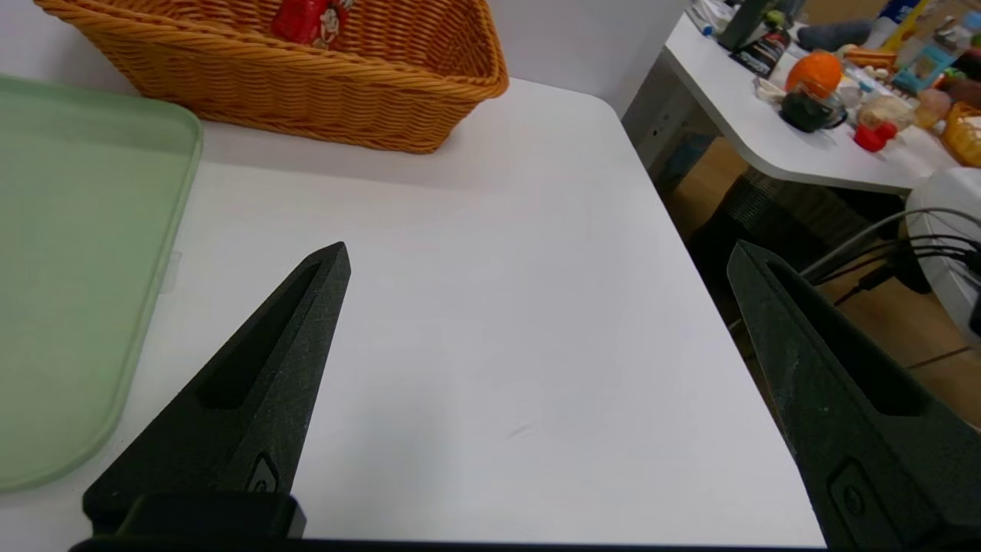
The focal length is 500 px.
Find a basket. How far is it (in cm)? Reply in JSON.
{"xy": [323, 100], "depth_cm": 35.4}
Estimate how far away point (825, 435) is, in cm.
8.1
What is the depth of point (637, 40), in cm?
55.5
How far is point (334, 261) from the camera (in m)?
0.111
